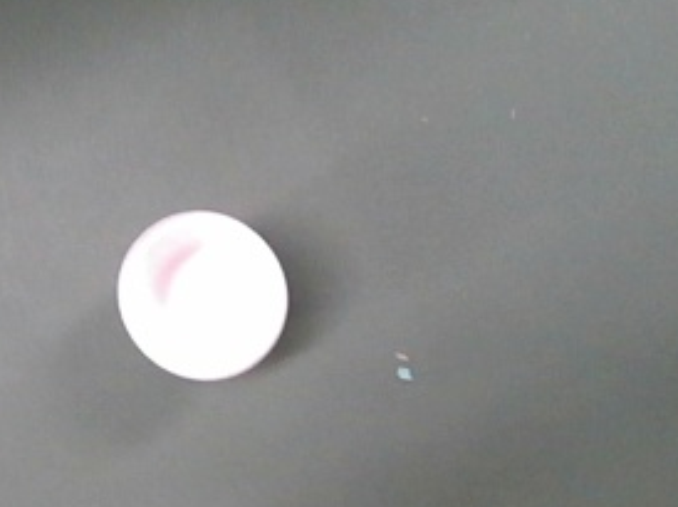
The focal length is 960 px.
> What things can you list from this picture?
A round white object, a grey surface and a few tiny specks, including a pale blue one.
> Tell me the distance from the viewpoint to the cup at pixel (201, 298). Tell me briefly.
Looks like 48.5 centimeters.
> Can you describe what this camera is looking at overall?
The view looks down on a plain grey surface. A round white object, perhaps a cup or bowl with a pinkish patch inside, sits on the left and casts soft shadows. A few tiny specks or marks are scattered over the rest of the surface.
